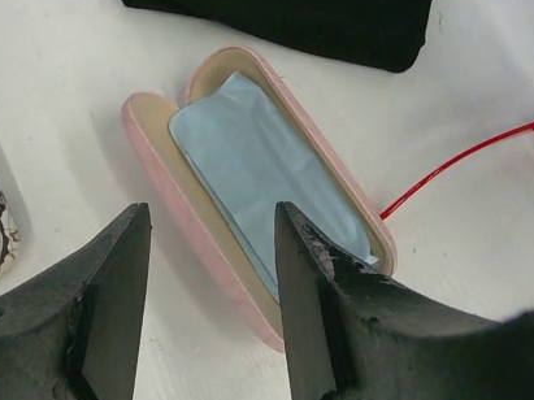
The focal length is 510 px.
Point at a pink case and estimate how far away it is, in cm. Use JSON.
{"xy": [148, 111], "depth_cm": 28.3}
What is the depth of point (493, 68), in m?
0.36
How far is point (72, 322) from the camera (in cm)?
7.0
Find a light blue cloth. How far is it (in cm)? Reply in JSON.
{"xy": [238, 142], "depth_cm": 29.9}
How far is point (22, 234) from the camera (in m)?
0.28
